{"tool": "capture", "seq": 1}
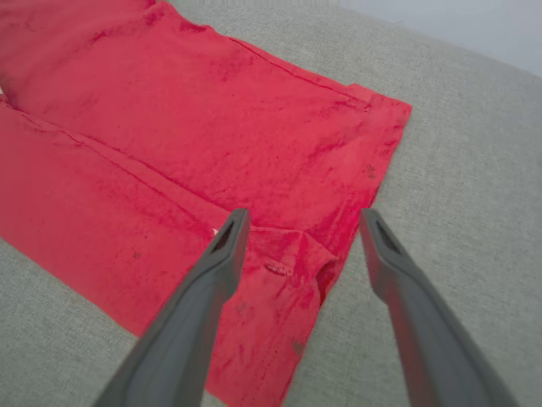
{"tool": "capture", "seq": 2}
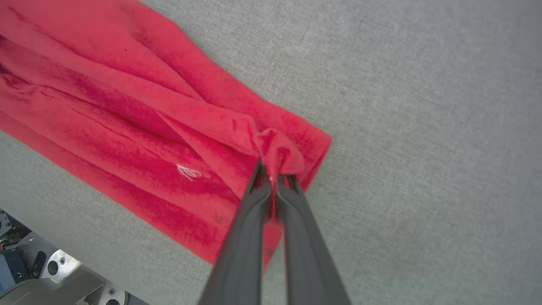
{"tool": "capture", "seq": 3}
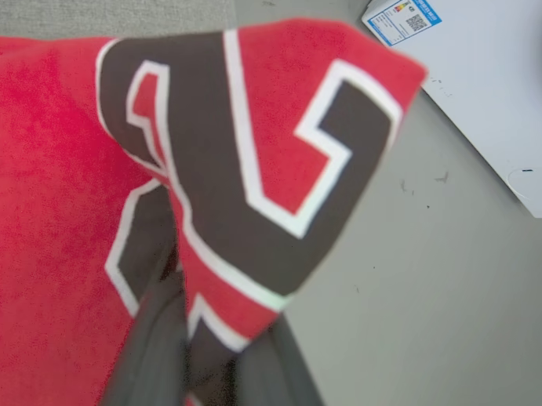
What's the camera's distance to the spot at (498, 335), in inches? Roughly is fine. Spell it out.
Thirty-five inches.
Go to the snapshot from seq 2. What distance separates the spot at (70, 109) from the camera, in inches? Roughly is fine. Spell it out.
Six inches.
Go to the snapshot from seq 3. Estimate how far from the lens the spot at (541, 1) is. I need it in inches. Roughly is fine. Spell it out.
Twenty-six inches.
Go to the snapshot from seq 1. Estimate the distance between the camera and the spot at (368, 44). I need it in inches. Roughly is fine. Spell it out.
Eleven inches.
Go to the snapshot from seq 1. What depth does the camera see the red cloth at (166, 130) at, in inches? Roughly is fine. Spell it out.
Nine inches.
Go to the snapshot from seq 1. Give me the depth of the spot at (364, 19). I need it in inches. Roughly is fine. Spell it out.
Twelve inches.
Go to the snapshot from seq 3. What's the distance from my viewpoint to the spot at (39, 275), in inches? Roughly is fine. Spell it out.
Five inches.
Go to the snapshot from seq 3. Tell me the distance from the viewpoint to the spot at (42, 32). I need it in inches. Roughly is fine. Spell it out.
Seven inches.
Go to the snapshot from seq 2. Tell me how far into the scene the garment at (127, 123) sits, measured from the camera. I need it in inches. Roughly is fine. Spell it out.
Six inches.
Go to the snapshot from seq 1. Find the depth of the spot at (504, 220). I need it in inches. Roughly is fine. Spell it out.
Seven inches.
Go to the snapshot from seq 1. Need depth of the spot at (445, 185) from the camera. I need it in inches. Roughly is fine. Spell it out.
Eight inches.
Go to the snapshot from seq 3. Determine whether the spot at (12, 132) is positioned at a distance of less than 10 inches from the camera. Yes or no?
Yes.
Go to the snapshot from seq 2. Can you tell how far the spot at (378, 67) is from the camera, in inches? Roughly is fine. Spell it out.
Six inches.
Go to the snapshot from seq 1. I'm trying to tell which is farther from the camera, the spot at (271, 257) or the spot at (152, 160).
The spot at (152, 160).
